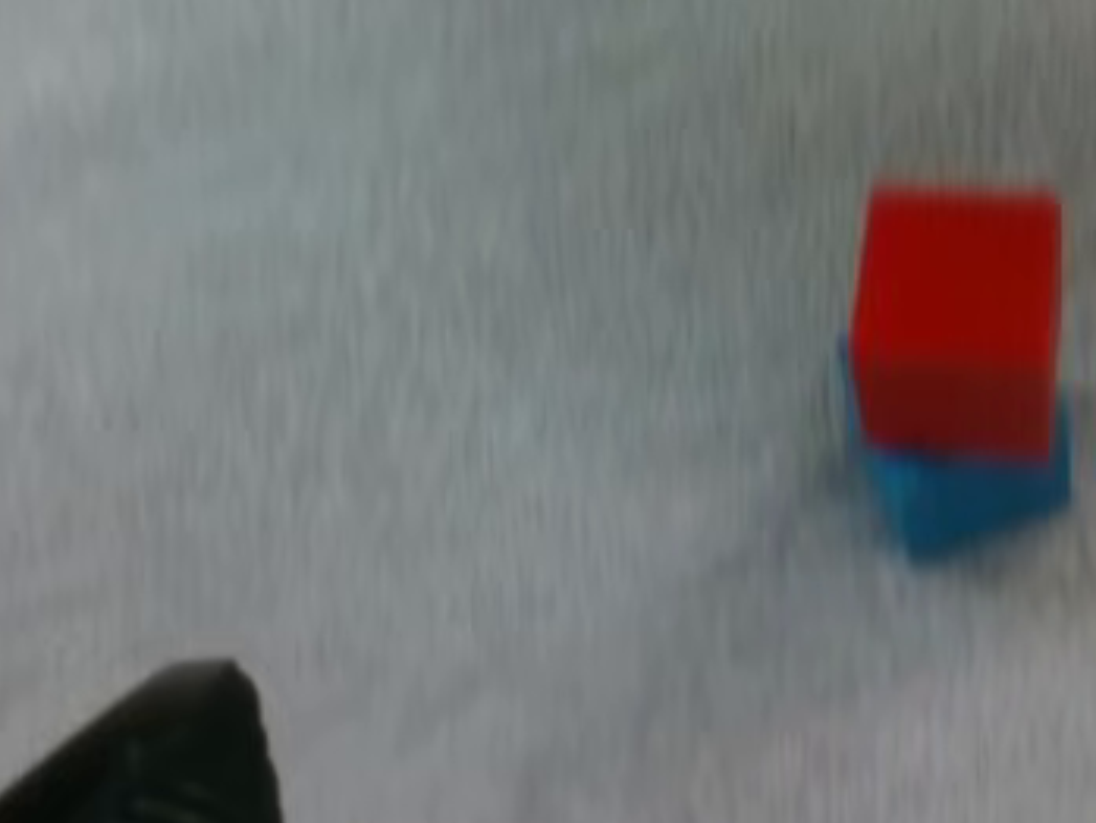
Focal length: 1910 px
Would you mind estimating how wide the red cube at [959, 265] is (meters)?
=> 0.035 meters
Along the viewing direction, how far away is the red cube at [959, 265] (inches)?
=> 13.2 inches
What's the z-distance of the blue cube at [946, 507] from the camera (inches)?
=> 14.3 inches
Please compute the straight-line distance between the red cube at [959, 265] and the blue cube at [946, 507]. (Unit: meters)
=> 0.052 meters
